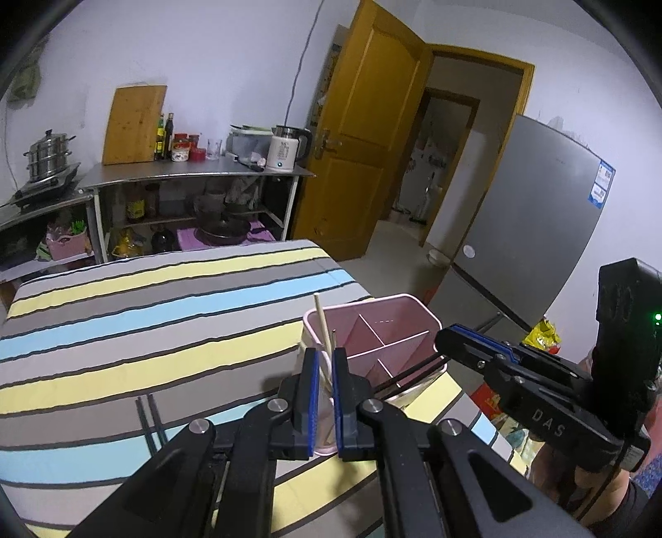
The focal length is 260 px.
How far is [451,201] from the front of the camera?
2.605 metres

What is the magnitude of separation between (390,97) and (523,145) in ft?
3.415

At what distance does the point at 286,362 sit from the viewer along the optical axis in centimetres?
34.3

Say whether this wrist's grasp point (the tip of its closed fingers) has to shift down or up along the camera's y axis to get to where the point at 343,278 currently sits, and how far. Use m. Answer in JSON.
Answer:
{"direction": "up", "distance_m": 0.058}

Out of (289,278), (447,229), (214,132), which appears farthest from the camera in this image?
(447,229)

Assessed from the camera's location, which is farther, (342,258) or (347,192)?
(342,258)

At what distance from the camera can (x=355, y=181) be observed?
1.651 metres

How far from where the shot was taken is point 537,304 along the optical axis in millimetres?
772

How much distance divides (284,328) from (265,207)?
137.4 centimetres

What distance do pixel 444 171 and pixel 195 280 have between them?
395.4cm

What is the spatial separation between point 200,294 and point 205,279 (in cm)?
4.4

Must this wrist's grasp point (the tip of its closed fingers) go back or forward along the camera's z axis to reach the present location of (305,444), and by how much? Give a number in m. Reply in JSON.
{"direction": "back", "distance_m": 0.064}

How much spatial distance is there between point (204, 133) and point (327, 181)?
83.5 cm

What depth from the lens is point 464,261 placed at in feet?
3.341

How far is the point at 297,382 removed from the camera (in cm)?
9.5

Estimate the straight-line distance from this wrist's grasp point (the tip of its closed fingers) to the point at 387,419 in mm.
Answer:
63

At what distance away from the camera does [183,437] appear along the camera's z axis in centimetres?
5.9

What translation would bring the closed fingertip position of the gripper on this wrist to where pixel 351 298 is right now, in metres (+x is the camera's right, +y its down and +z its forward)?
(0.046, -0.017, 0.372)

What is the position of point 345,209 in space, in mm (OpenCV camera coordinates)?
(129, -579, 1777)

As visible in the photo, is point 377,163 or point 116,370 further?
point 377,163

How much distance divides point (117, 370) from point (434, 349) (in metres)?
0.405

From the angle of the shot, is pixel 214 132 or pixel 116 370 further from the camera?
pixel 214 132

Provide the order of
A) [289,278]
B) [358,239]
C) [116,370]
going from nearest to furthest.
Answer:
[116,370] < [289,278] < [358,239]

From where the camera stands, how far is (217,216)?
128.8 cm

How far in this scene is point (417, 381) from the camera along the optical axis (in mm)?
218

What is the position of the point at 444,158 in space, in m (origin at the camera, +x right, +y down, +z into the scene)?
(1.779, -2.005, 3.227)

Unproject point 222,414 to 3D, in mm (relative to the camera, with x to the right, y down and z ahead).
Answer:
(-122, 146, 251)
